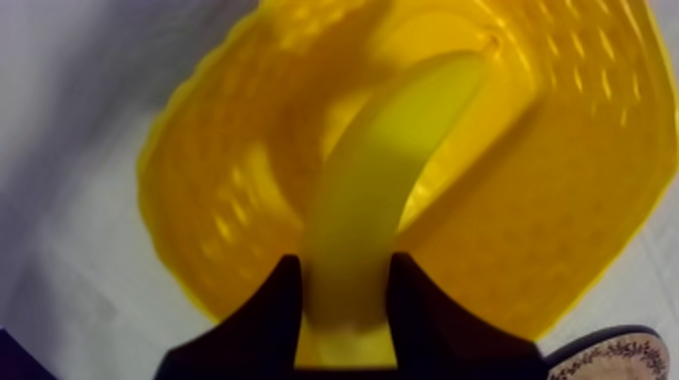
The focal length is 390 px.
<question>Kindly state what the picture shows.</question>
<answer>The picture shows a dark gripper holding a banana-shaped object above a yellow basket on a pale surface.</answer>
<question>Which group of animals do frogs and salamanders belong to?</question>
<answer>Amphibians</answer>
<question>Quick sanity check: the point at (x=593, y=245) more than 27 centimetres out from the camera?</question>
<answer>No</answer>
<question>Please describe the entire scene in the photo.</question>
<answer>A dark two-fingered gripper holds a yellow-green banana-shaped object over a bright yellow basket with a textured pattern. The basket rests on a pale surface. In the lower right corner, part of a rounded object with a dark edge and a decorative pattern is visible.</answer>
<question>what is distance of the point at (x=559, y=117) to the camera</question>
<answer>Looks like 21.2 centimetres.</answer>
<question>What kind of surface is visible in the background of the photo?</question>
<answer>A pale, whitish surface</answer>
